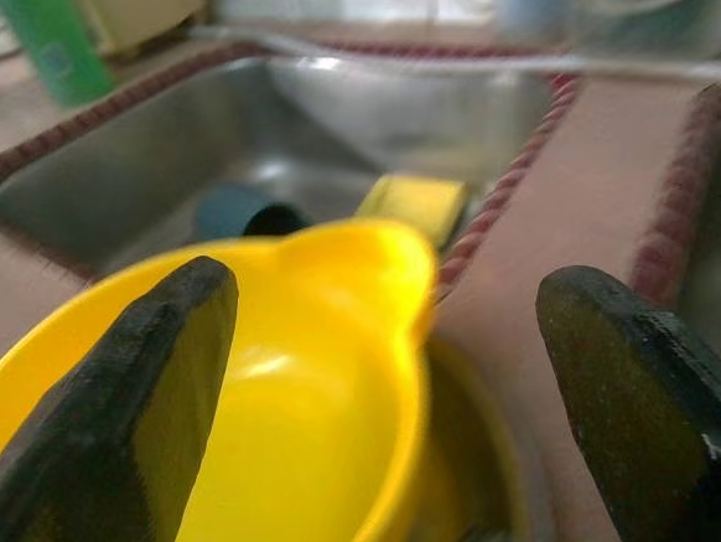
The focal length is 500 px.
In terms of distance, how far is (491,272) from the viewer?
217mm

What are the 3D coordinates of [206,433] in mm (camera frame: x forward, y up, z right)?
(85, -27, -26)

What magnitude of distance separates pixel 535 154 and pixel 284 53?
1.120 feet

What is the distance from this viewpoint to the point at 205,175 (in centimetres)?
57.1

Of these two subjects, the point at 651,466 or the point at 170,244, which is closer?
the point at 651,466

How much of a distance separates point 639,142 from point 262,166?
425mm

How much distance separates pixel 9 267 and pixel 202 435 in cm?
27.0

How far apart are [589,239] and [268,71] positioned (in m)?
0.42

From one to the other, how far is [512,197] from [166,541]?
8.85 inches

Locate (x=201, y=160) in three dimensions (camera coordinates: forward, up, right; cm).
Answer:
(56.2, 12.6, -18.2)

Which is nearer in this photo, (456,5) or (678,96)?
(678,96)

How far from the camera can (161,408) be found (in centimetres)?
6.5

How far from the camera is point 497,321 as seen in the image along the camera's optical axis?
195 millimetres

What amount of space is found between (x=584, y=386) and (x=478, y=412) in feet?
0.20

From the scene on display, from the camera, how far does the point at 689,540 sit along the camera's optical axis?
0.06m

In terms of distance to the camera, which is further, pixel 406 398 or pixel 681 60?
pixel 681 60

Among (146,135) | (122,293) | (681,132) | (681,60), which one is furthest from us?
(146,135)

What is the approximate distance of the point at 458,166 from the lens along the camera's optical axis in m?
0.47

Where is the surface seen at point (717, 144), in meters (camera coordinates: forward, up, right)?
(0.275, 0.070, 0.199)

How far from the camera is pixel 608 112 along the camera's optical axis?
297 mm

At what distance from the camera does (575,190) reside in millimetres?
248

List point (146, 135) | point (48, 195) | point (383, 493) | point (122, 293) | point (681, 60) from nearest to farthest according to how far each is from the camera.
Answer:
point (383, 493), point (122, 293), point (681, 60), point (48, 195), point (146, 135)

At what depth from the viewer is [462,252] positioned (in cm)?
23.1
